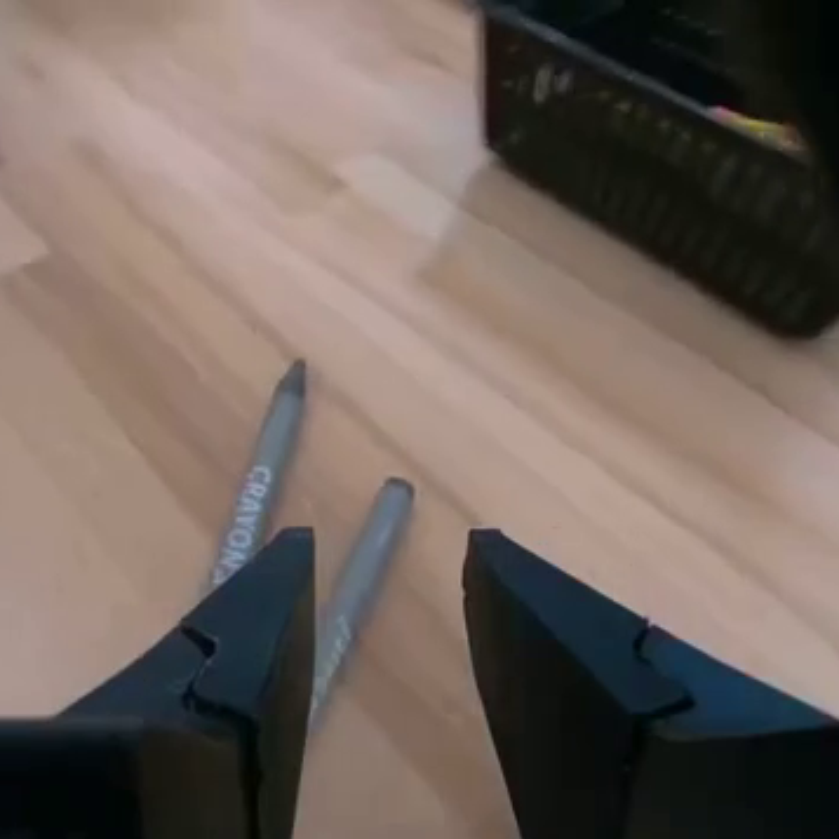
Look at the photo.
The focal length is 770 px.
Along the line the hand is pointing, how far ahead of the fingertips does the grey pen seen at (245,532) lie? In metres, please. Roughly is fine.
Still 0.06 metres.
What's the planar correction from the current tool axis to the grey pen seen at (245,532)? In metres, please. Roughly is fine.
You'd move 0.03 metres left and 0.03 metres down.
